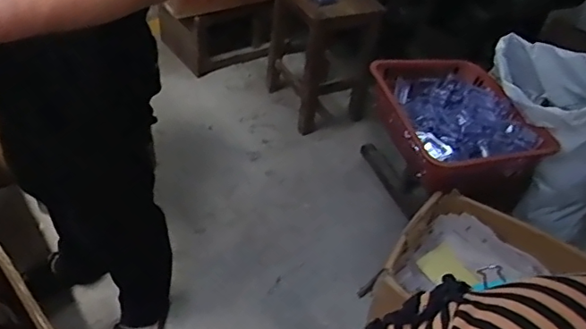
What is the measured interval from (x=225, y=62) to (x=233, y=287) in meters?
1.16

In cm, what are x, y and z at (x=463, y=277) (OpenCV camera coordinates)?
(44.7, 29.6, 138.9)

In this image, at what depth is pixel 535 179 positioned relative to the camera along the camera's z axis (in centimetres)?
153.6

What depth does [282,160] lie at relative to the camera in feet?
5.97

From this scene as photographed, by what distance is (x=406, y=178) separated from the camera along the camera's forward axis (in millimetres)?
1842

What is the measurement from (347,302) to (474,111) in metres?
0.69

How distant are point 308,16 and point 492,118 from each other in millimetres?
655

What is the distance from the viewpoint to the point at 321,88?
2145 mm

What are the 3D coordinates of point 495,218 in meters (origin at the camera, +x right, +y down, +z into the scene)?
(0.504, 0.135, 1.324)

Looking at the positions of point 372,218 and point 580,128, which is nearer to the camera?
point 580,128

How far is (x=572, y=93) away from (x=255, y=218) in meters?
1.10

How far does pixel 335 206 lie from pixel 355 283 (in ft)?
0.90

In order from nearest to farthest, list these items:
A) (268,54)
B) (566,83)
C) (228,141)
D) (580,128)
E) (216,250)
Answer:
(580,128) → (216,250) → (566,83) → (228,141) → (268,54)

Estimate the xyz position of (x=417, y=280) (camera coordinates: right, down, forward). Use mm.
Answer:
(290, 271, 1240)

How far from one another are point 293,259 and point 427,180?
451 millimetres

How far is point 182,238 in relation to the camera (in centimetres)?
157.6

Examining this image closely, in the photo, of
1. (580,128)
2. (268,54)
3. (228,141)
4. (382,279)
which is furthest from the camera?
(268,54)

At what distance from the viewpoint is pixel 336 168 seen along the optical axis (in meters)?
1.84

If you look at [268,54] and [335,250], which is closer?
[335,250]

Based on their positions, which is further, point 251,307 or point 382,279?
point 251,307

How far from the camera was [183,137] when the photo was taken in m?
1.84

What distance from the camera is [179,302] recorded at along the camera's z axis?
1.40 metres

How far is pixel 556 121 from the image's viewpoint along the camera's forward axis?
1.47 meters
